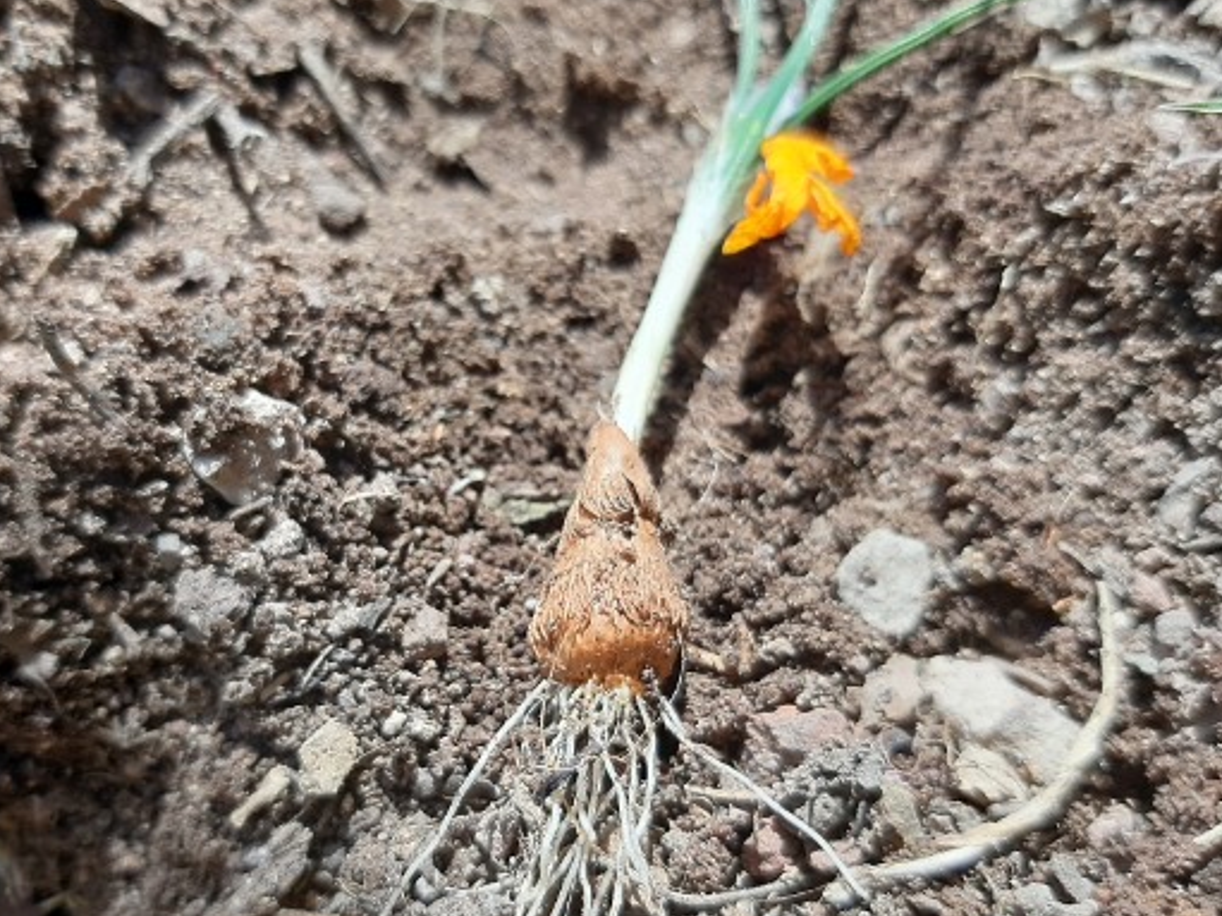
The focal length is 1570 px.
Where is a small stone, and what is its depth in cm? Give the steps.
Position in the image: (1000, 713)
Edge pixels: (926, 663), (1065, 759)
Size in the image = sqrt((1065 - 926)^2 + (759 - 663)^2) = 169 px
Real size ≈ 1.9 cm
Distance = focal length * real size / size in the image = 1570 * 1.9 / 169 = 17.7 cm
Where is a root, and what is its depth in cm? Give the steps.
Position in the image: (761, 797)
Edge pixels: (658, 706), (869, 895)
Size in the image = sqrt((869 - 658)^2 + (895 - 706)^2) = 283 px
Real size ≈ 3.2 cm
Distance = focal length * real size / size in the image = 1570 * 3.2 / 283 = 17.8 cm
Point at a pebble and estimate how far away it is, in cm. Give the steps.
Position in the image: (247, 448)
Edge pixels: (209, 484), (295, 407)
Size in the image = sqrt((295 - 209)^2 + (484 - 407)^2) = 115 px
Real size ≈ 1.3 cm
Distance = focal length * real size / size in the image = 1570 * 1.3 / 115 = 17.7 cm
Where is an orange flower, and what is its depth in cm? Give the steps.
Position in the image: (795, 192)
Edge pixels: (723, 245), (845, 159)
Size in the image = sqrt((845 - 723)^2 + (245 - 159)^2) = 149 px
Real size ≈ 1.9 cm
Distance = focal length * real size / size in the image = 1570 * 1.9 / 149 = 20.0 cm
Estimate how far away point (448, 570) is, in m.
0.196
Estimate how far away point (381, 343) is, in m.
0.195
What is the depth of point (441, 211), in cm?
20.9
